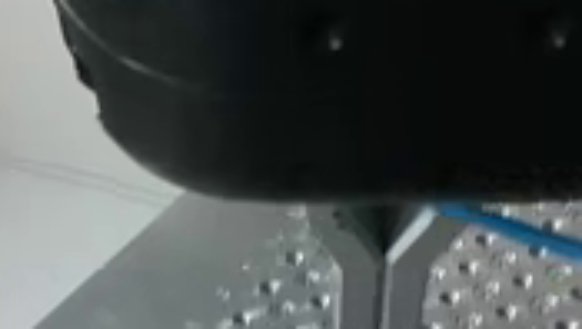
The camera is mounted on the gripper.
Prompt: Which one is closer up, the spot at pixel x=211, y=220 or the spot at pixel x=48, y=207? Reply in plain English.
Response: In this photo, of the spot at pixel x=211, y=220 and the spot at pixel x=48, y=207, the one closer to the camera is the spot at pixel x=211, y=220.

